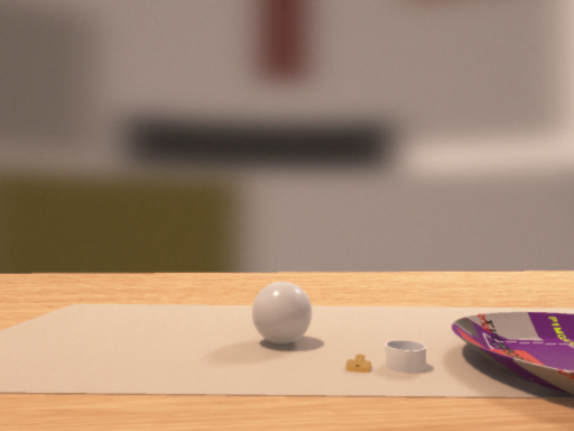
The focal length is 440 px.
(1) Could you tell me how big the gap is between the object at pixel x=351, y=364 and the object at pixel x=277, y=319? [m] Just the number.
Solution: 0.053
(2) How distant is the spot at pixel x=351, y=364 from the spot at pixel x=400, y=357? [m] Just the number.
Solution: 0.037
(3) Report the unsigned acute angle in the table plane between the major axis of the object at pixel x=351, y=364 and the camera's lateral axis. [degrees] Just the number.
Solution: 77
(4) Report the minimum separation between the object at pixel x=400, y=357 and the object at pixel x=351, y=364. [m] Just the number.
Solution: 0.012
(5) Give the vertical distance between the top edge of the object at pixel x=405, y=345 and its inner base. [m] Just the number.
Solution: 0.012
